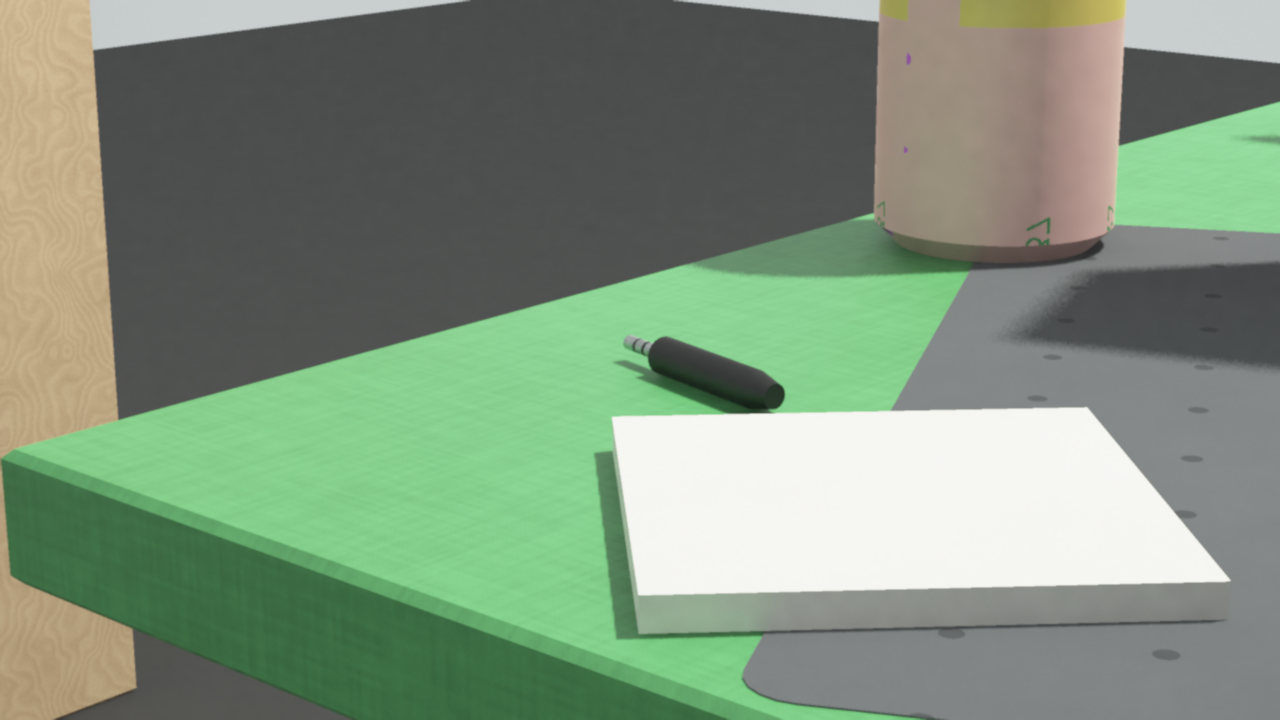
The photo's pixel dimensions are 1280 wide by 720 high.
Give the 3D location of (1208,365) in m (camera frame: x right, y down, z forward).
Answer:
(0.130, 0.001, 0.527)

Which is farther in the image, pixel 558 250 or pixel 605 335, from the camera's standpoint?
pixel 558 250

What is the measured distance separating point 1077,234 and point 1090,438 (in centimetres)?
17.9

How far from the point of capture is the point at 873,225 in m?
0.672

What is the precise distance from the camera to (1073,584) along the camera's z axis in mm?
377

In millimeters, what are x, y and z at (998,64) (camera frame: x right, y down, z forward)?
(94, -78, 604)

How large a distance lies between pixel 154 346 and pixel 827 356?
8.373 feet

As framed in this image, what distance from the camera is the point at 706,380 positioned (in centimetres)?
50.2

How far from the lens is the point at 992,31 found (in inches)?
23.70

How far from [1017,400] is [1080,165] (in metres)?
0.136

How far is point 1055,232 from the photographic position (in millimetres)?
618

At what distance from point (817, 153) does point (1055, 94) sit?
3.691 meters

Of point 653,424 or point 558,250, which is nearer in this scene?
point 653,424

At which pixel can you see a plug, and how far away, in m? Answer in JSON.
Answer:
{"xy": [709, 372], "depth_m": 0.501}

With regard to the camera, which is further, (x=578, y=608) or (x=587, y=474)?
(x=587, y=474)

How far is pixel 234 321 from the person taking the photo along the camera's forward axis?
311.8 centimetres

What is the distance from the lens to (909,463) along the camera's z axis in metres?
0.438

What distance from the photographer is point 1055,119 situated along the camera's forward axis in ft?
1.999
